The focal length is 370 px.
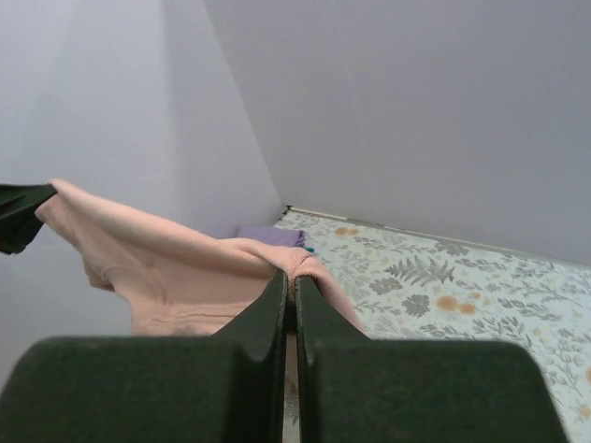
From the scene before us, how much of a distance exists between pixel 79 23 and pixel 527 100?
2.862 feet

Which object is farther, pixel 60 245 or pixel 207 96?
pixel 207 96

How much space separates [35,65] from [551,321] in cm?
106.8

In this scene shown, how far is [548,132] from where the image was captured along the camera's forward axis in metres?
0.64

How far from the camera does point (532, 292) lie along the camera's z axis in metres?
0.70

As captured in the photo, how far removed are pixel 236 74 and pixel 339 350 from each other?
1.12m

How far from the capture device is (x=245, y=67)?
1011mm

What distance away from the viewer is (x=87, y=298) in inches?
33.31

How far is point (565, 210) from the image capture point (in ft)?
2.31

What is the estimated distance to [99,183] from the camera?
2.718ft

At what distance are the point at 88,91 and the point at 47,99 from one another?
3.29 inches

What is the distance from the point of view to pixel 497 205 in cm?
78.7

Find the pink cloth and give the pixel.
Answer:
(165, 268)

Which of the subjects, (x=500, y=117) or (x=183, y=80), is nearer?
(x=500, y=117)

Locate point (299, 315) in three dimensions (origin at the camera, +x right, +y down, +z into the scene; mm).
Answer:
(1, 24, 94)

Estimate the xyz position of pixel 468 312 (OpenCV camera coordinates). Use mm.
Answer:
(338, 179, 712)

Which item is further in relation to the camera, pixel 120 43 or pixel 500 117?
pixel 120 43

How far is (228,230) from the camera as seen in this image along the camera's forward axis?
1130mm
